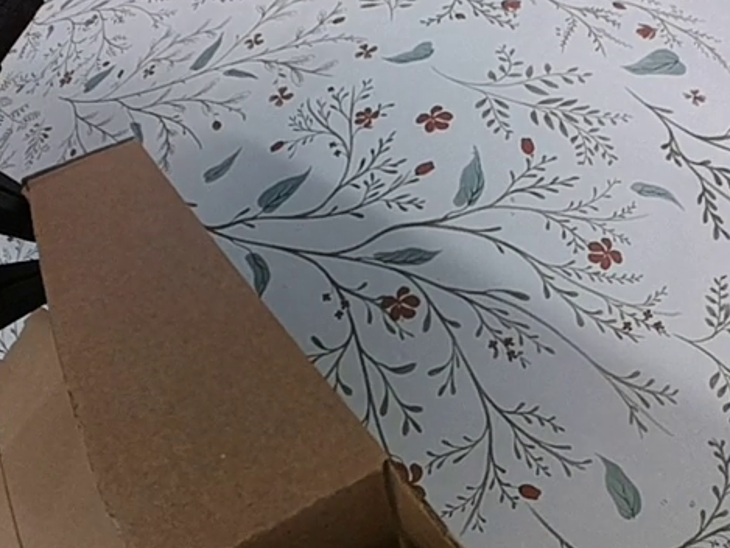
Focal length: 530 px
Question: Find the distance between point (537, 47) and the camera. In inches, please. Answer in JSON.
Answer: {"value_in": 10.0}

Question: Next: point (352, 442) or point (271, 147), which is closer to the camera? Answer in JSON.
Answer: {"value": "point (352, 442)"}

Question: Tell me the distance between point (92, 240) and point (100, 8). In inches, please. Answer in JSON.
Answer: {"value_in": 16.2}

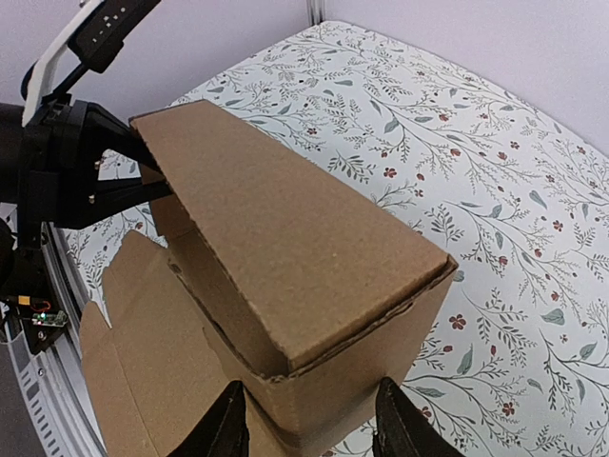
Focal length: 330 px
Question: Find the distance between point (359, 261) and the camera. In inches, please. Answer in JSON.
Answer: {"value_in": 3.1}

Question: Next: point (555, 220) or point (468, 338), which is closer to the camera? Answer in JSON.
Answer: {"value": "point (468, 338)"}

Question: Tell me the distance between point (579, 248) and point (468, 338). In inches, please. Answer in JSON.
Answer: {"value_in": 8.1}

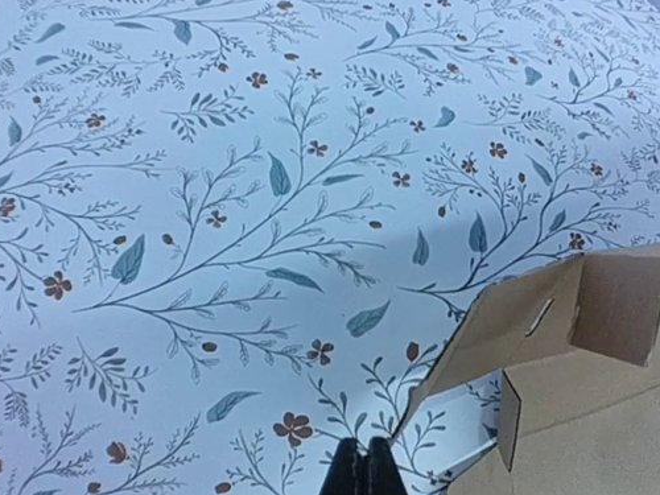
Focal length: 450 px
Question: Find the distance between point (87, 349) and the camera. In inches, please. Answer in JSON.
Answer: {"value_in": 9.0}

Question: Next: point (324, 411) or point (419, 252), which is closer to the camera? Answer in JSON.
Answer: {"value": "point (324, 411)"}

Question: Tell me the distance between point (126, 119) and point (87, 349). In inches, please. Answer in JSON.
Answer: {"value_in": 6.5}

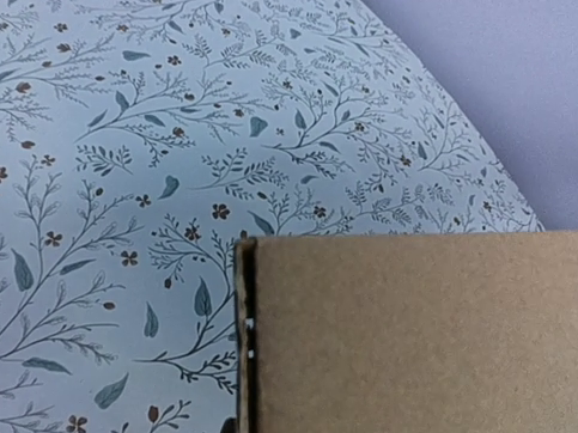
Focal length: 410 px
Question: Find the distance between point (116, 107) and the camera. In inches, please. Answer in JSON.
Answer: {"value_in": 14.3}

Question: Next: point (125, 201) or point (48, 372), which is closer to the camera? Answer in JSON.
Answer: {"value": "point (48, 372)"}

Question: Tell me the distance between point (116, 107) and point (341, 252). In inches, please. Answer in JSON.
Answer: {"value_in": 14.3}

